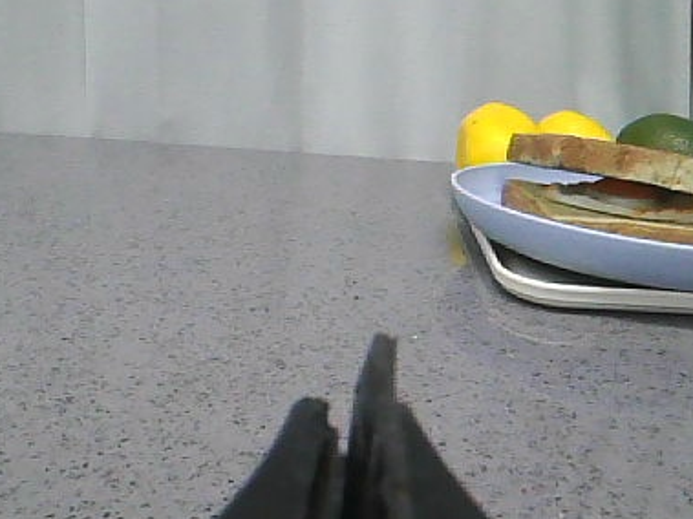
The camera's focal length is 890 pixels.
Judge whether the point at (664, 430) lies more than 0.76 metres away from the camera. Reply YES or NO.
NO
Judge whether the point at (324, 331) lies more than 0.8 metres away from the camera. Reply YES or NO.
NO
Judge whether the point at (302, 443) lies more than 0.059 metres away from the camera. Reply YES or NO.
YES
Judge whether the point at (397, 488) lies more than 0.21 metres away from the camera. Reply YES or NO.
NO
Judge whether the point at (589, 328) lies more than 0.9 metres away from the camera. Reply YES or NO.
NO
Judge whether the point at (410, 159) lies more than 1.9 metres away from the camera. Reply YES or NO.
NO
